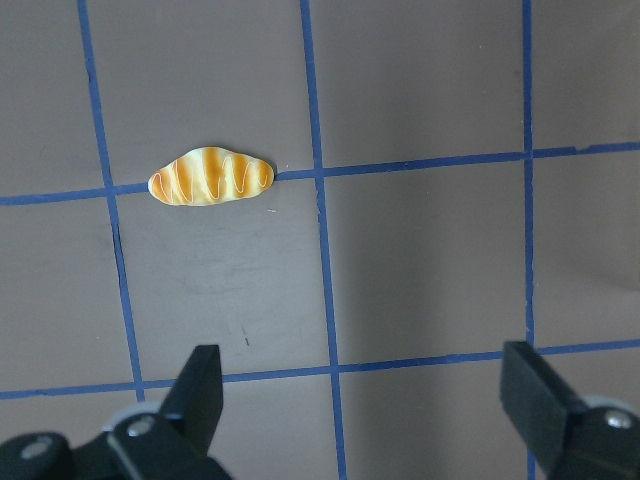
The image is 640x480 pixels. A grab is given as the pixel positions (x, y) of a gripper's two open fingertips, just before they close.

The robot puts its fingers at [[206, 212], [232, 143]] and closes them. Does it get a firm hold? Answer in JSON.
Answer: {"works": true}

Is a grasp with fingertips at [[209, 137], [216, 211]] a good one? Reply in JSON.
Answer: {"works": true}

